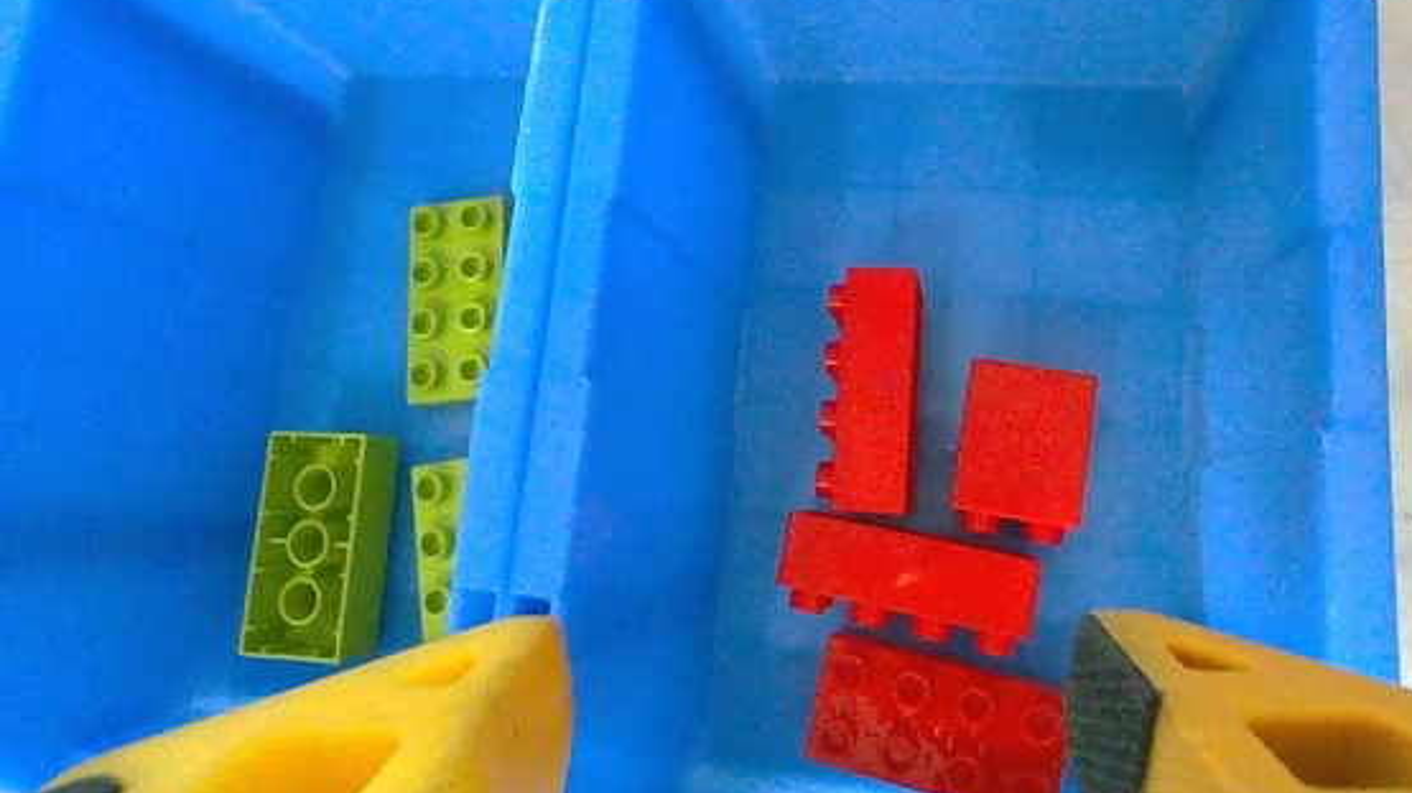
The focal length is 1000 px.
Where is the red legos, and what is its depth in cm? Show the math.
Position in the image: (931, 557)
Edges: (780, 558), (1035, 609)
Apparent span = sqrt((1035 - 780)^2 + (609 - 558)^2) = 260 px
Physical span ≈ 6.4 cm
Distance = focal length * physical span / apparent span = 1000 * 6.4 / 260 = 24.6 cm
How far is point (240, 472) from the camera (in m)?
0.31
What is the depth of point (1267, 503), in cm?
19.7
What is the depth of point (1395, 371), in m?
0.27
